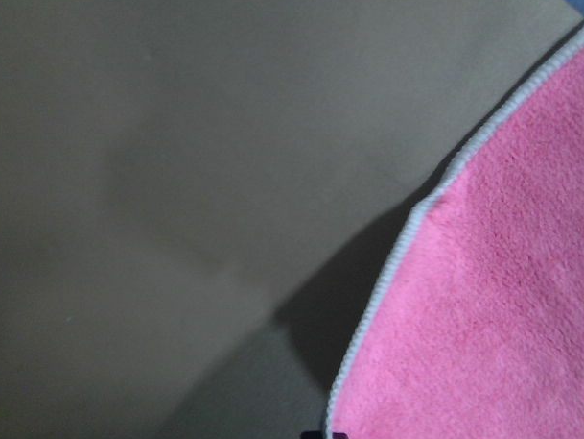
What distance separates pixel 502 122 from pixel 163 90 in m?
0.154

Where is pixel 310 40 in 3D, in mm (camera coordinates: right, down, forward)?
(8, -80, 199)

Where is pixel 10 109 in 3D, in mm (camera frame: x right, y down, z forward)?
(-127, -50, 200)

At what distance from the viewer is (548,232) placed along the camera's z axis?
0.205 meters

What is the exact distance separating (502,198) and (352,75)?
3.49 inches

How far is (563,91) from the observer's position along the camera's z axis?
7.95 inches

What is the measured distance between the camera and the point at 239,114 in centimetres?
20.2

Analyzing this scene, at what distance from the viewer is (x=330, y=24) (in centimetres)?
19.9

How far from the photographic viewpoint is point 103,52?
7.81 inches

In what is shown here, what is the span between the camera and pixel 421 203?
0.674ft

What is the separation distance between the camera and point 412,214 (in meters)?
0.205

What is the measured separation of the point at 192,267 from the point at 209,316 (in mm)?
25

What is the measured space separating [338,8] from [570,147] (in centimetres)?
12.3

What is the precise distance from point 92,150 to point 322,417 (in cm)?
16.4

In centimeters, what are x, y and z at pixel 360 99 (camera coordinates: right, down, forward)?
(3.1, -5.4, 20.2)

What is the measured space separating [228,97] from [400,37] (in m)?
0.081

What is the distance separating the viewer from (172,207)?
0.205 meters

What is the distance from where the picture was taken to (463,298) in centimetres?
20.8
